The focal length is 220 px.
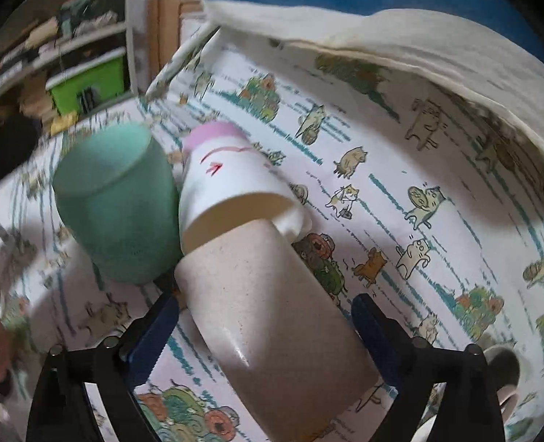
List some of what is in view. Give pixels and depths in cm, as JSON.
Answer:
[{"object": "speckled beige plastic cup", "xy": [266, 307], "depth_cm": 8.8}]

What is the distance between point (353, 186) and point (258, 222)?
0.514 ft

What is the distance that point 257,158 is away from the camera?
0.436 ft

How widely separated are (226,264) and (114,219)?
0.07 m

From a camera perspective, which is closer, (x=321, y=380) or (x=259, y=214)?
(x=321, y=380)

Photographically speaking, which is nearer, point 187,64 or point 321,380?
point 321,380

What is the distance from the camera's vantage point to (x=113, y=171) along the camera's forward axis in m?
0.09

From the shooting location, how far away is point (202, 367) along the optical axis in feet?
0.40

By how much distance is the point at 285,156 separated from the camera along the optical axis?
25.8 centimetres

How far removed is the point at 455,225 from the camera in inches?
6.65

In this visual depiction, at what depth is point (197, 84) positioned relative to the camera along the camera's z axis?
309 millimetres

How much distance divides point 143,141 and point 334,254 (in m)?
0.17

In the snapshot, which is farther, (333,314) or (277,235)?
(277,235)

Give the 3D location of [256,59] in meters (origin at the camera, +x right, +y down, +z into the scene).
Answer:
(-0.020, -0.225, 0.251)

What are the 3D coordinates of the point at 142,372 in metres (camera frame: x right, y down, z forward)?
(-0.050, 0.059, 0.062)

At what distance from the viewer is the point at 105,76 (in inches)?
28.06

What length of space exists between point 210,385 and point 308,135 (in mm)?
267

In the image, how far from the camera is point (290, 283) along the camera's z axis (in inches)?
3.74
